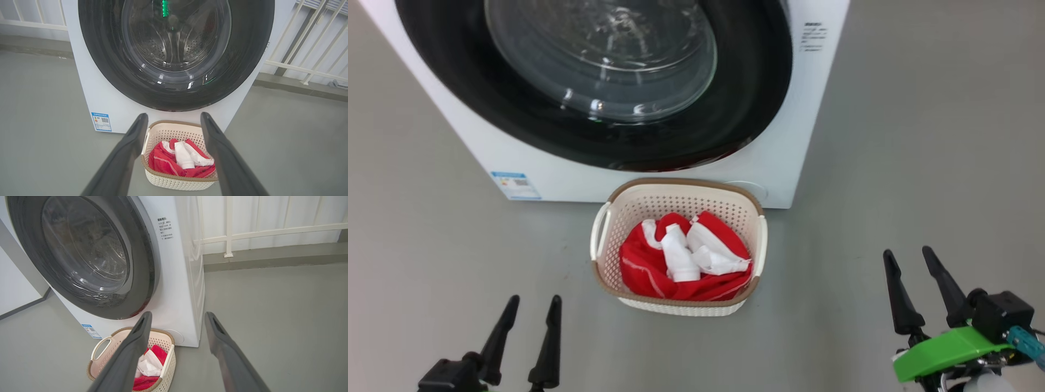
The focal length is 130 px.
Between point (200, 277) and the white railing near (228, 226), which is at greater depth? The white railing near (228, 226).
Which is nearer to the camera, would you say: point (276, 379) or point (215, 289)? Point (276, 379).
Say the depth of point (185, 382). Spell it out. Five hundred twenty-two millimetres.
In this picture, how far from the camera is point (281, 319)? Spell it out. Six hundred seventy-one millimetres.
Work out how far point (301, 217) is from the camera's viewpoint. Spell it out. Nine hundred fifty-eight millimetres.
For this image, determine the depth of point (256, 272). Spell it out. One thousand one hundred millimetres.
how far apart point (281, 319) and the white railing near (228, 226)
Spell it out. Eight hundred eighty-one millimetres.
